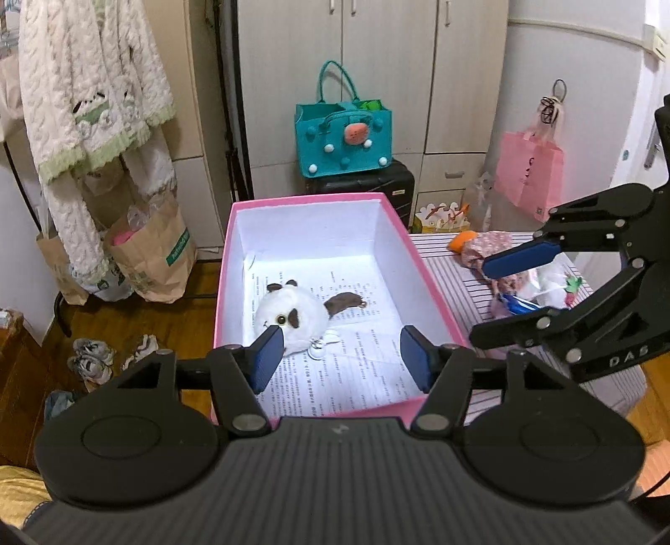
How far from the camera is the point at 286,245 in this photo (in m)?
0.443

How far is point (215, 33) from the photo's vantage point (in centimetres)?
92.3

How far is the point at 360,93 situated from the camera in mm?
980

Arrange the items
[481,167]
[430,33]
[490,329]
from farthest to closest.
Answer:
[481,167] → [430,33] → [490,329]

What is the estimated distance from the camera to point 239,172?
4.202 ft

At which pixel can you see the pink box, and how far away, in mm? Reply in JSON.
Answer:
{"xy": [310, 198], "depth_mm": 406}

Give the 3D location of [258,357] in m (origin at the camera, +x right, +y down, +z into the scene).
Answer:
(-0.031, 0.039, 0.117)

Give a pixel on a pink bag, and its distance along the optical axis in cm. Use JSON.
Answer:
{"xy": [527, 175], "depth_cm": 95.7}

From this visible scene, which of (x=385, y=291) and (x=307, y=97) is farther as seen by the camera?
(x=307, y=97)

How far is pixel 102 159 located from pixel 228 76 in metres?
0.616

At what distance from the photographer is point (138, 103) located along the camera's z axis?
2.409ft

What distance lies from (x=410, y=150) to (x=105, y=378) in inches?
59.42

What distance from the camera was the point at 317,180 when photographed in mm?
966

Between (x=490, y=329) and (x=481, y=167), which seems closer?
(x=490, y=329)

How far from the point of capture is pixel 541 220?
35.58 inches

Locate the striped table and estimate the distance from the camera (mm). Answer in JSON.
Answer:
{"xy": [444, 260], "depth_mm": 484}

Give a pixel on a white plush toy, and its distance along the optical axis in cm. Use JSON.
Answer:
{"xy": [293, 319], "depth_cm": 30.7}

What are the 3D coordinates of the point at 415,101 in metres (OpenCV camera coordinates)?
(0.286, -0.587, 1.040)

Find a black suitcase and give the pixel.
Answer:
(369,185)

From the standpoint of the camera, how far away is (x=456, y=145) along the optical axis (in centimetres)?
120.6

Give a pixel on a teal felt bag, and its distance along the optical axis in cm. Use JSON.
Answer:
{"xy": [344, 138], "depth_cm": 88.5}

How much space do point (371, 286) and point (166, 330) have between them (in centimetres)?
105.2

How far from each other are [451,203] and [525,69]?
0.728 meters
